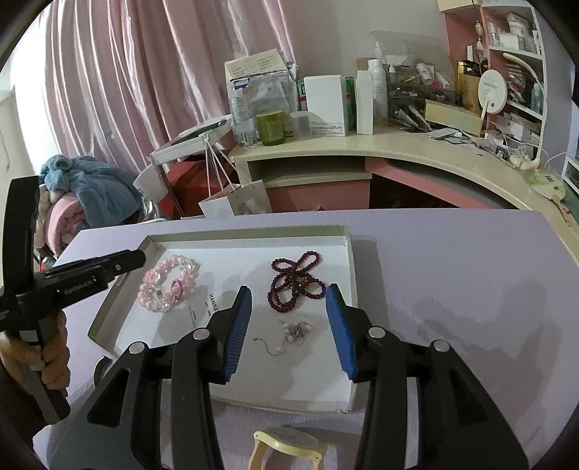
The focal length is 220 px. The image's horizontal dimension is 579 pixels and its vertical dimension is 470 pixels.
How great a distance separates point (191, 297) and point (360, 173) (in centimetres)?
55.2

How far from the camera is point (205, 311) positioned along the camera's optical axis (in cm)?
21.8

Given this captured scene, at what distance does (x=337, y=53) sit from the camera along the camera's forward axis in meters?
0.673

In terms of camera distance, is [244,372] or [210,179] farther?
[210,179]

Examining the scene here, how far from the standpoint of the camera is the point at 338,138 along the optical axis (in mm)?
597

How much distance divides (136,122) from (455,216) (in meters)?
1.242

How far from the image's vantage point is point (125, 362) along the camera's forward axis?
0.053 metres

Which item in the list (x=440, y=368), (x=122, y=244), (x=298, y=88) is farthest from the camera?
(x=298, y=88)

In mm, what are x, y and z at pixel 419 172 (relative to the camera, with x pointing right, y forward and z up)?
(336, 491, 160)

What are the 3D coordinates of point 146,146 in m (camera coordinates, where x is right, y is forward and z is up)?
(-0.717, 0.892, 0.447)

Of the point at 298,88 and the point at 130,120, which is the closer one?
the point at 298,88

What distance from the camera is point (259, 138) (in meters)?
0.630

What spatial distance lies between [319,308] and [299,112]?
0.577 m

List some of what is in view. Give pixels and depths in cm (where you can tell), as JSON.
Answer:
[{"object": "cluttered desk", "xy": [380, 148], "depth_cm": 51.5}, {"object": "blue blanket", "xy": [87, 188]}, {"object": "green jar", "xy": [270, 127], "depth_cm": 57.9}]

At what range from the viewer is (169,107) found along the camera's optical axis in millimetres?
788

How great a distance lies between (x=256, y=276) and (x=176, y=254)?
0.451 feet

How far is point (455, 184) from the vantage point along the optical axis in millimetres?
435

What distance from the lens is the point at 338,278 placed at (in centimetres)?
22.3
